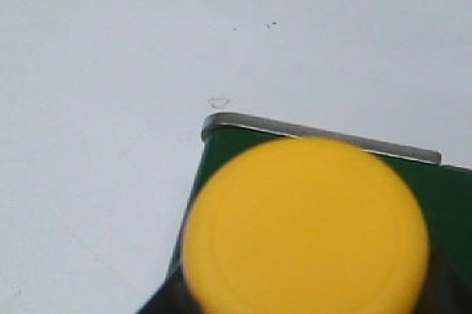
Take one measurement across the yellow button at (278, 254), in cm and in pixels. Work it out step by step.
Actual size ≈ 3.9 cm
Endpoints: (183, 254), (428, 254)
Size in the image = 428 − 183 = 245 px
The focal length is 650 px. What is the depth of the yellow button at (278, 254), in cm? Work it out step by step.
Depth = focal length × actual size ÷ size in the image = 650 × 3.9 ÷ 245 = 10.3 cm
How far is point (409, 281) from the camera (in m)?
0.100
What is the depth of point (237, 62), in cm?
31.4
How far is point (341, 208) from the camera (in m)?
0.105
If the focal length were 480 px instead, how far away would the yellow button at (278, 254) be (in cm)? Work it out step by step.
Depth = focal length × actual size ÷ size in the image = 480 × 3.9 ÷ 245 = 7.6 cm
